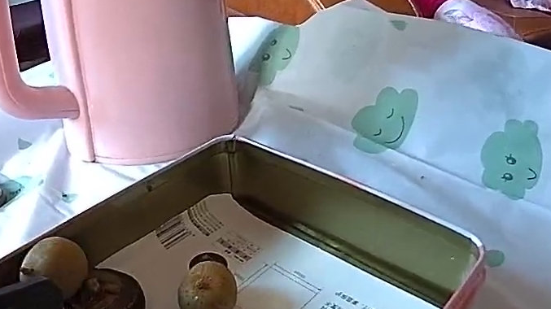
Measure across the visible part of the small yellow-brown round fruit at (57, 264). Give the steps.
True size: about 2.6 cm
Opposite edges: (28, 251), (86, 277)
Size in pixels = sqrt((86 - 28)^2 + (277 - 251)^2) = 64 px
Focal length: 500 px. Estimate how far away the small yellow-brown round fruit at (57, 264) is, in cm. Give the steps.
Distance = focal length * true size / size in pixels = 500 * 2.6 / 64 = 20.3 cm
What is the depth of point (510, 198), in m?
0.267
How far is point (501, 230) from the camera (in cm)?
24.5
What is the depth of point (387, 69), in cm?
34.1
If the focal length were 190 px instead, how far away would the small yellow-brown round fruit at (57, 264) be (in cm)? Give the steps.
Distance = focal length * true size / size in pixels = 190 * 2.6 / 64 = 7.7 cm
